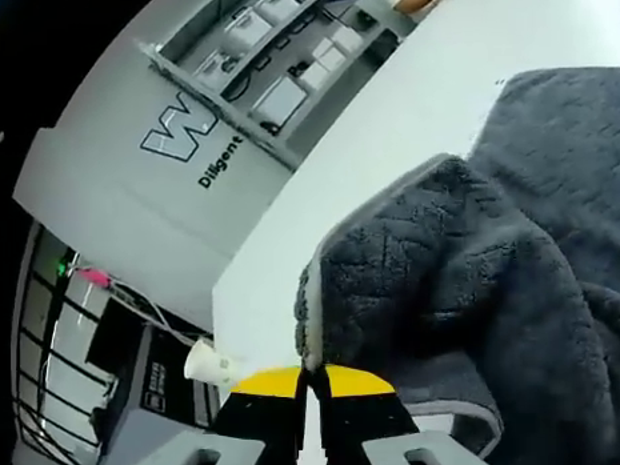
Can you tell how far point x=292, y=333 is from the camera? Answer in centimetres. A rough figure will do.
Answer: 39 cm
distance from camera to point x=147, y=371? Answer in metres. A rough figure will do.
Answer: 1.65 m
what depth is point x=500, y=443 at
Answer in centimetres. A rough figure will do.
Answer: 11 cm
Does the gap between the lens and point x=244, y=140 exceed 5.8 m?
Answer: no
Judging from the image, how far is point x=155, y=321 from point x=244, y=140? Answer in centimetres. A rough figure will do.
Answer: 178 cm
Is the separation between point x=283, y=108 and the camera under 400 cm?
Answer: yes
